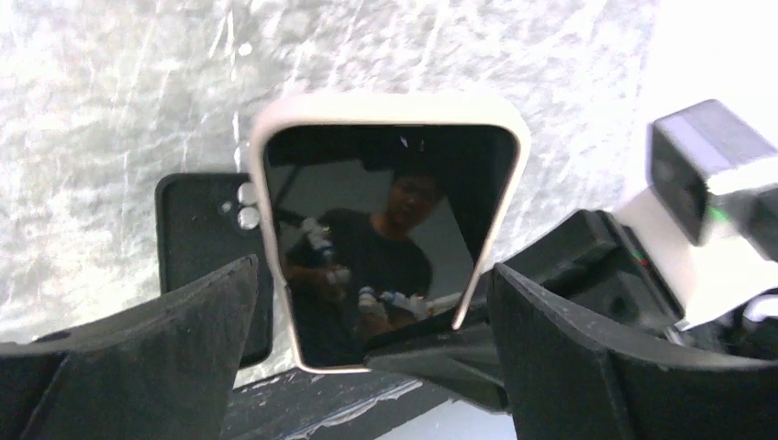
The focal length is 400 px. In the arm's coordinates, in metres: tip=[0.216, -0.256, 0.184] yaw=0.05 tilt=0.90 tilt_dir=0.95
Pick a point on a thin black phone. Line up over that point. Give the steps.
Thin black phone: pixel (209, 234)
Where the gripper would land: (371, 268)
Offset right in the picture ~ -0.017 m
Offset up in the picture ~ -0.020 m (measured parallel to the ground, though from here the point appears above the landing spot)
Picture right, in the arm's axes = (cos(yaw), sin(yaw)) = (cos(0.05), sin(0.05)) = (0.999, 0.050)
Picture up, in the arm's axes = (-sin(yaw), cos(yaw)) = (-0.050, 0.999)
Move = offset right * picture right + offset up * picture up = -0.017 * (0.999, 0.050) + (-0.020) * (-0.050, 0.999) = (-0.016, -0.021) m
New position = tip + move = (0.216, -0.256) + (-0.016, -0.021) = (0.200, -0.277) m
Length of the move = sqrt((-0.016)**2 + (-0.021)**2) = 0.026 m
Lined up before the move (within 0.02 m)? 0.026 >= 0.02, so no
